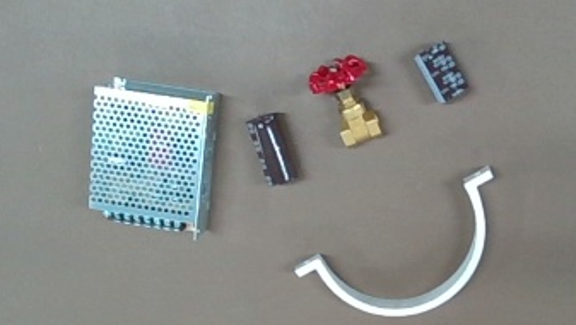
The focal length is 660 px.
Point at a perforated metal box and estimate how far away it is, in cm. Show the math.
Location: (152, 154)
Edges: (144, 225), (157, 85)
Apparent span = sqrt((157 - 144)^2 + (225 - 85)^2) = 141 px
Physical span ≈ 12.4 cm
Distance from the camera = focal length * physical span / apparent span = 660 * 12.4 / 141 = 58.0 cm
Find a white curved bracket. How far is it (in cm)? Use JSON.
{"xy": [395, 308], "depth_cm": 61.5}
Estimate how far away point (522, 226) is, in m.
0.612
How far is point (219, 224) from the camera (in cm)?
62.5
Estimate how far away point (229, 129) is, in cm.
60.5
